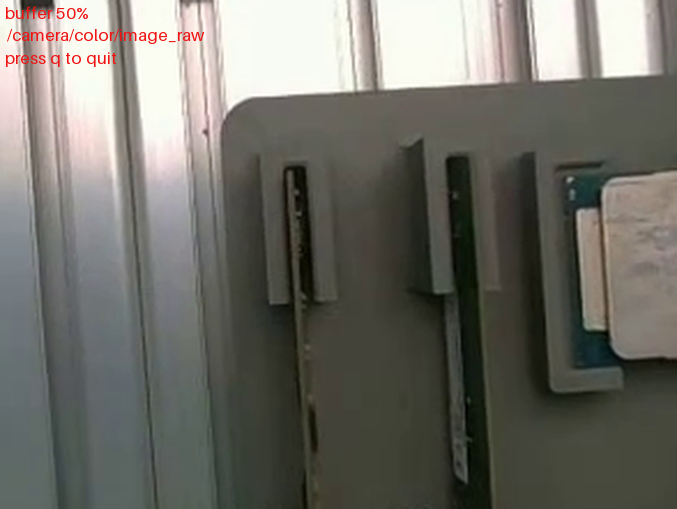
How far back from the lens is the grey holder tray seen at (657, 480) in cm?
22.9
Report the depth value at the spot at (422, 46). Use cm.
23.2
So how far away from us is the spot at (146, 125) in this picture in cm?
22.7
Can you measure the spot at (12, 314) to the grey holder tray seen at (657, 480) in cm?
16.5
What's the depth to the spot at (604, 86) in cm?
22.9
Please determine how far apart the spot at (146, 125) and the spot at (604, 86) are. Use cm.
11.5
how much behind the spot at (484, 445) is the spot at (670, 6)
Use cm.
3.9
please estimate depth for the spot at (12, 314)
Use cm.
22.4
